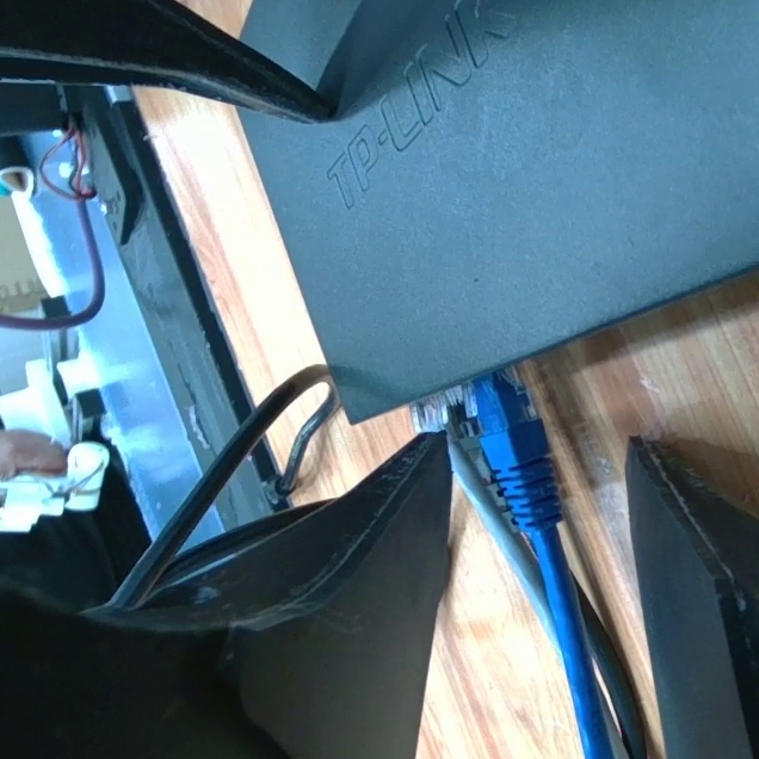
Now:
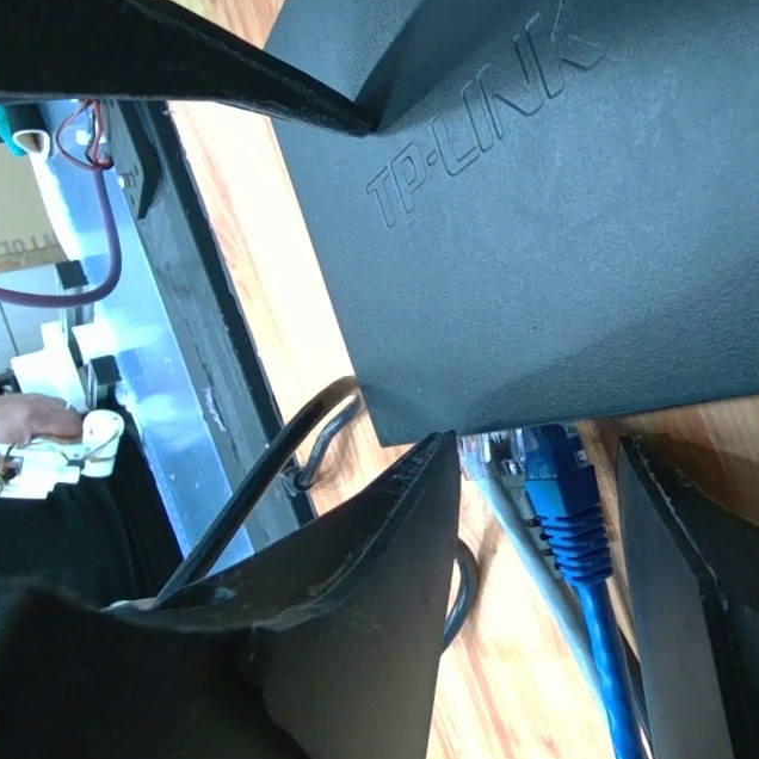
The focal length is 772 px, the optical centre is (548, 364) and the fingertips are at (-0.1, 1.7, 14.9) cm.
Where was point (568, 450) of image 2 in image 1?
[516, 404]
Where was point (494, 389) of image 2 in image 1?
[442, 346]
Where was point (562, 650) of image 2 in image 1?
[529, 617]
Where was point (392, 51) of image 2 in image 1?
[343, 43]
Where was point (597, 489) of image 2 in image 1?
[547, 443]
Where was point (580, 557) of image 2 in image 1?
[531, 504]
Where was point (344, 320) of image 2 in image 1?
[312, 305]
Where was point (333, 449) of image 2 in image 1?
[312, 450]
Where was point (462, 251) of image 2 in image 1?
[411, 220]
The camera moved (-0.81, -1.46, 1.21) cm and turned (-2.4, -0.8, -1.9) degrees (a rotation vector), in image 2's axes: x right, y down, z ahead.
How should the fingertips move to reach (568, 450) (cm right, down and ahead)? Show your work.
Match in image 1: (516, 404)
Lens distortion: small
Without the rotation = (516, 404) rotated by (2.4, 0.8, 1.9) degrees = (526, 371)
Parallax in y = 371 - 450 = -79 px
Pixels from centre = 371 - 364 = 7 px
Depth = (focal length * move down - pixels from centre * move ahead) / parallax = (772 * (-1.46) - 7 * 1.21) / (-79) = (-1127.12 - 8.47) / (-79) = -1135.59 / (-79) = 14.4 cm
Right of the camera = (x - centre x) * depth / focal length = (568 - 548) * 14.4 / 772 = 0.4 cm
Down from the camera = (y - centre y) * depth / focal length = (450 - 364) * 14.4 / 772 = 1.6 cm
From the fingertips = (right, down, depth) - fingertips = (0.4, 1.6, 14.4) - (-0.1, 1.7, 14.9) = (0.5, -0.1, -0.5) cm
Would closing now pinch that exact spot? yes
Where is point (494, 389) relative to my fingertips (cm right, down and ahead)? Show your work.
Match in image 1: (442, 346)
Lens distortion: small
Without the rotation = (442, 346) rotated by (2.4, 0.8, 1.9) degrees = (454, 310)
Parallax in y = 310 - 389 = -79 px
Pixels from centre = 310 - 364 = -54 px
Depth = (focal length * move down - pixels from centre * move ahead) / parallax = (772 * (-1.46) - (-54) * 1.21) / (-79) = (-1127.12 - (-65.34)) / (-79) = -1061.78 / (-79) = 13.4 cm
Right of the camera = (x - centre x) * depth / focal length = (494 - 548) * 13.4 / 772 = -0.9 cm
Down from the camera = (y - centre y) * depth / focal length = (389 - 364) * 13.4 / 772 = 0.4 cm
From the fingertips = (right, down, depth) - fingertips = (-0.9, 0.4, 13.4) - (-0.1, 1.7, 14.9) = (-0.8, -1.3, -1.5) cm
Would closing now pinch that exact spot? no
